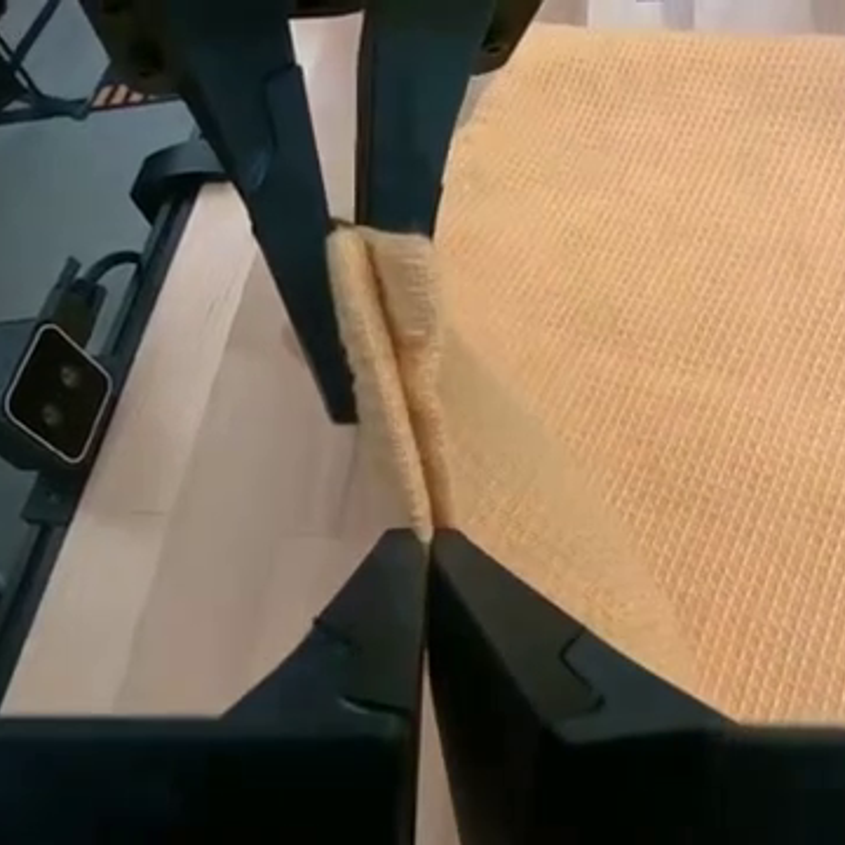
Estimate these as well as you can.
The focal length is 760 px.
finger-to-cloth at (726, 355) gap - 183 millimeters
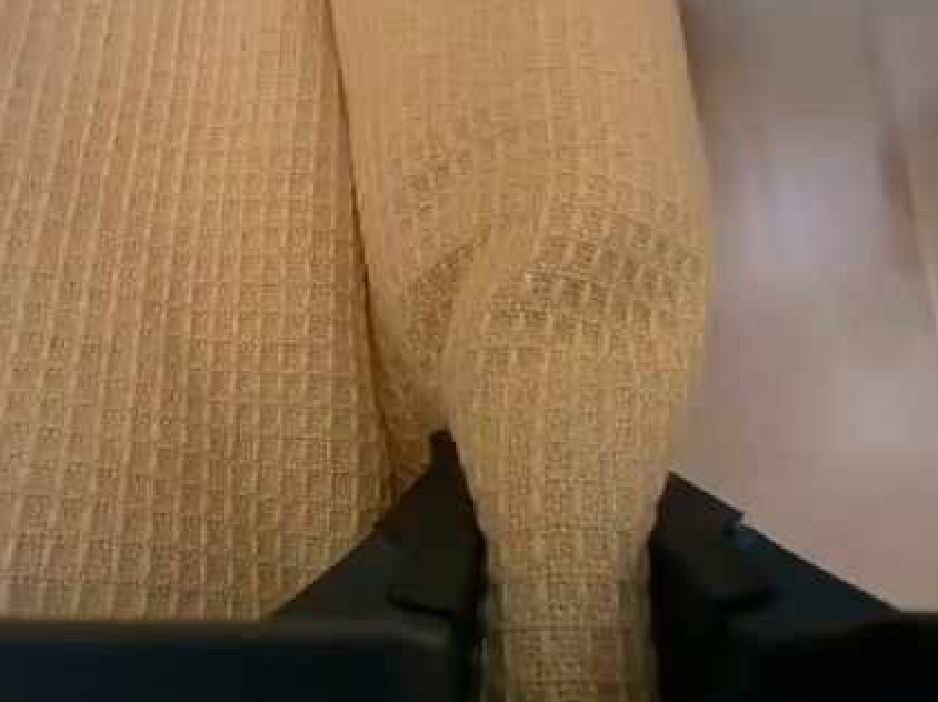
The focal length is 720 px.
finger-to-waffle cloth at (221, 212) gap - 69 millimeters
